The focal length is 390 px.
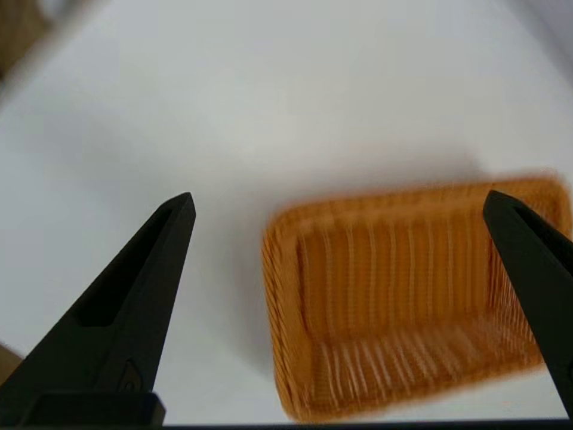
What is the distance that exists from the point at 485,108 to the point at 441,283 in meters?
0.206

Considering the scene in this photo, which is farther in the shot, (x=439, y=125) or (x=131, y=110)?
(x=439, y=125)

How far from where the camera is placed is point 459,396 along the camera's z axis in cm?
45.8

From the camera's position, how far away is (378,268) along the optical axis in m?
0.410

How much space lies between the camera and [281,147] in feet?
1.274

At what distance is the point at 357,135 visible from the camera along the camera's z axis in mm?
400

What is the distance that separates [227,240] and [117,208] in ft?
0.343

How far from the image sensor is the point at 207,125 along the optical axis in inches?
14.72

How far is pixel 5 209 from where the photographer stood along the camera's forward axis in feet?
1.160

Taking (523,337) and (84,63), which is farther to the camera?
(523,337)

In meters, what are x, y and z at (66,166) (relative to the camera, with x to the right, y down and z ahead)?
(-0.195, -0.043, 0.358)

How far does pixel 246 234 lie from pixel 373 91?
198 millimetres

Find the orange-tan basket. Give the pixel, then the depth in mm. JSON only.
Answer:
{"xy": [407, 292], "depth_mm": 420}

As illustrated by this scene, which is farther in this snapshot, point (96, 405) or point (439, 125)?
point (439, 125)

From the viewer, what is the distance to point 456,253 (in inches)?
16.77

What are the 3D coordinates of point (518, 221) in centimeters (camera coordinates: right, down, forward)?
(6.3, 0.2, 9.9)

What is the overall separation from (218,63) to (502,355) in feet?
1.370

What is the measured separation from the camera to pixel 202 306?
39.3cm
